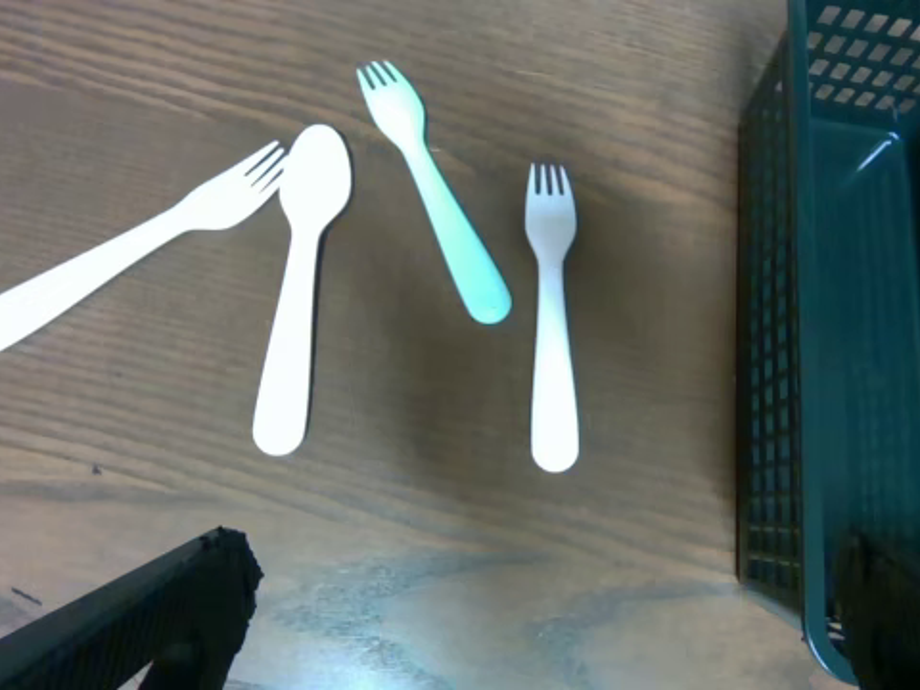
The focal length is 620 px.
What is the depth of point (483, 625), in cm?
27.0
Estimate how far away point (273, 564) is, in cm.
26.6
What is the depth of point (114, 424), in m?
0.272
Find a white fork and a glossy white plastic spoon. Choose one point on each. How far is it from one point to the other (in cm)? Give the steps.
White fork: pixel (547, 200), depth ~ 32.3 cm
Glossy white plastic spoon: pixel (317, 181), depth ~ 30.9 cm
Offset in the image plane ~ 11.5 cm
Depth offset = 32.3 - 30.9 = 1.4 cm
Total distance = sqrt(offset in the image plane**2 + depth offset**2) = sqrt(11.5**2 + 1.4**2) = 11.6 cm
